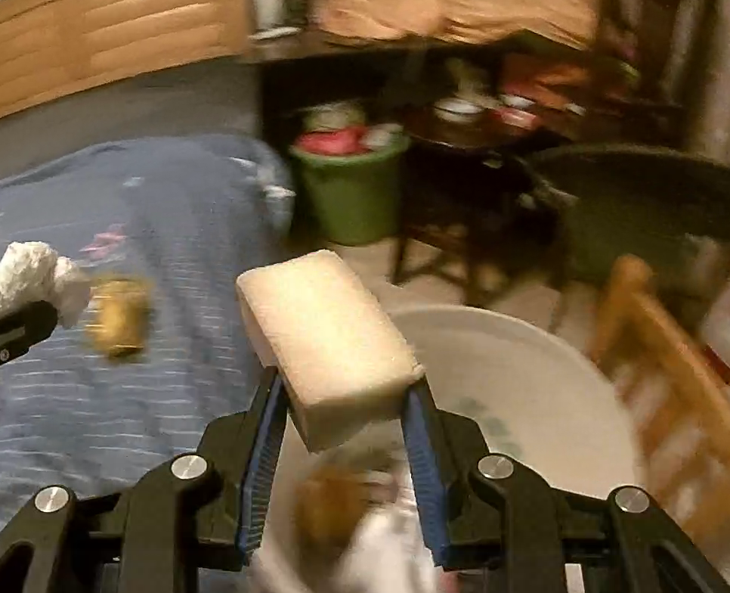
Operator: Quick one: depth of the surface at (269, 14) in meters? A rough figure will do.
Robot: It's about 1.6 m away.
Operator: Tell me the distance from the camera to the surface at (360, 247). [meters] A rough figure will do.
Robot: It's 1.4 m away.
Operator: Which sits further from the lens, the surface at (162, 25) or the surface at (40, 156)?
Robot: The surface at (162, 25) sits farther back.
